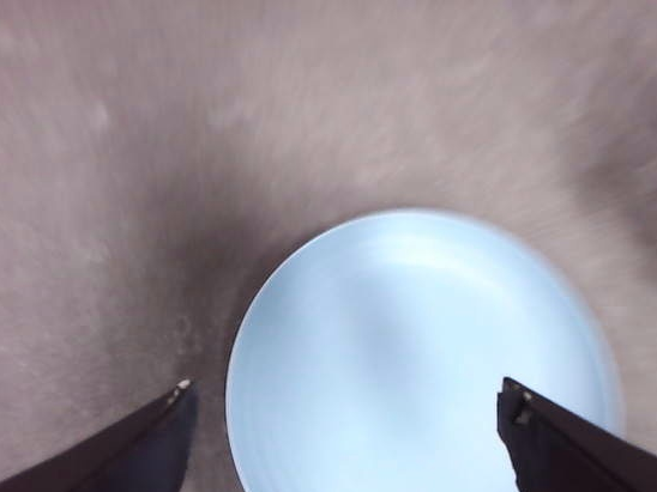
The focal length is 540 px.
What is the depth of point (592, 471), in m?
0.09
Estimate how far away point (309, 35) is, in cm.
35.7
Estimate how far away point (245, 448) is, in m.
0.26
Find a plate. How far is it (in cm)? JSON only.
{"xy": [417, 396], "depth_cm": 28.6}
